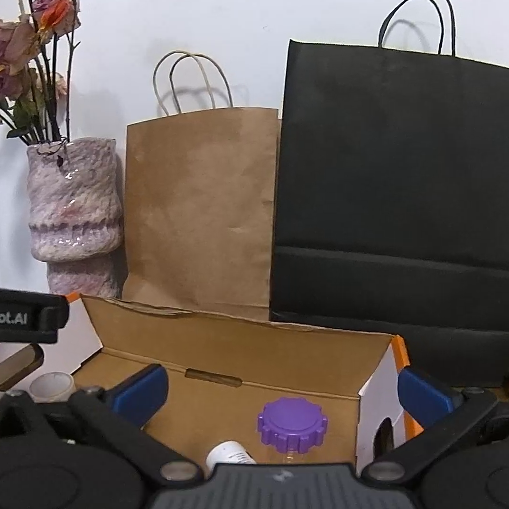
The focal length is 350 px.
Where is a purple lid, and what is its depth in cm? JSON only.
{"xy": [289, 424], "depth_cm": 24.8}
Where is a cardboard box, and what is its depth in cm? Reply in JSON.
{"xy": [226, 366], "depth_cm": 32.5}
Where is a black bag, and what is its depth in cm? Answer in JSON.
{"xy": [408, 184], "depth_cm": 28.8}
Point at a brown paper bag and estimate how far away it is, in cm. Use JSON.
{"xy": [200, 171], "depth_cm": 36.6}
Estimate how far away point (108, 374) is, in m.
0.32
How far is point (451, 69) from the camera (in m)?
0.25
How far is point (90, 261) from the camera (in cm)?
39.8
